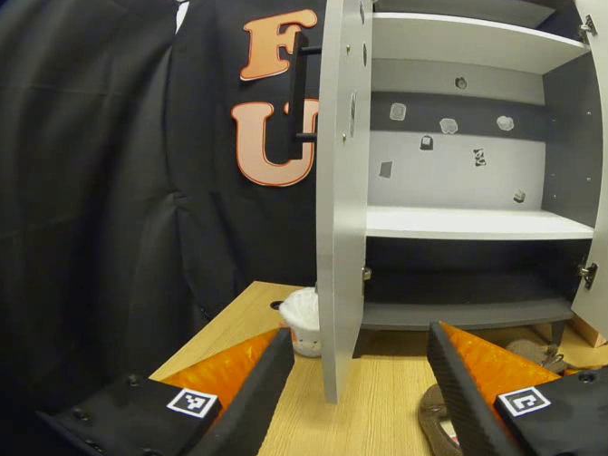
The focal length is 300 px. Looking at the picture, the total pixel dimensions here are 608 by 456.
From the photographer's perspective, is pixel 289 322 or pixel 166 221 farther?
pixel 166 221

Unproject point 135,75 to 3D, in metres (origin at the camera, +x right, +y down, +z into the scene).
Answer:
(-0.635, -0.565, 0.763)

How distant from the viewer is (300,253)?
104.4cm

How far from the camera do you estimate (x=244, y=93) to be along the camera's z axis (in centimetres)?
90.9

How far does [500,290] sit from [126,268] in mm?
1154

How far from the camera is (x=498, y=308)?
47.9 centimetres

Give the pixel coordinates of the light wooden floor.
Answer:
[361, 448]

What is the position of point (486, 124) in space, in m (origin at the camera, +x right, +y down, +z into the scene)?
(0.504, -0.326, 0.647)

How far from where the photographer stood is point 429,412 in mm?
359

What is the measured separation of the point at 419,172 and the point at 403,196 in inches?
3.41

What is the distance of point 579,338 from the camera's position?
1.403 ft

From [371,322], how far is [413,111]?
0.623 metres

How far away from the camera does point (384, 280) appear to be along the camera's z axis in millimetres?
678

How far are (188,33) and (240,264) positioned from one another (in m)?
1.085

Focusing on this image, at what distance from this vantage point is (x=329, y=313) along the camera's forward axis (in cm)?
24.6

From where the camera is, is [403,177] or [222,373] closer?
[222,373]

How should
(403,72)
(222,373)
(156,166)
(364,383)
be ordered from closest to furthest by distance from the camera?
(222,373) → (364,383) → (403,72) → (156,166)

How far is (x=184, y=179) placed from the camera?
100.1 cm
